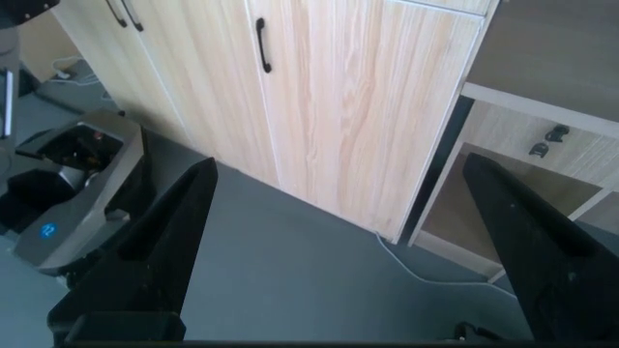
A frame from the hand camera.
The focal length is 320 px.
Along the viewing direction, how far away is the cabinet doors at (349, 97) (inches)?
The depth is 27.5in.

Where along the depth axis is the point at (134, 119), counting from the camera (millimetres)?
I'd say 1328mm.

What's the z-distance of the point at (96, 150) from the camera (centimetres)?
The depth is 115.0cm.

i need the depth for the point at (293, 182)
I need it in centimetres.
Somewhere near 107.7cm.

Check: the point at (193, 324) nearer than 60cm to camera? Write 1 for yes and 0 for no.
0

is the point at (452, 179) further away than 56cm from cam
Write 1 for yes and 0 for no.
1

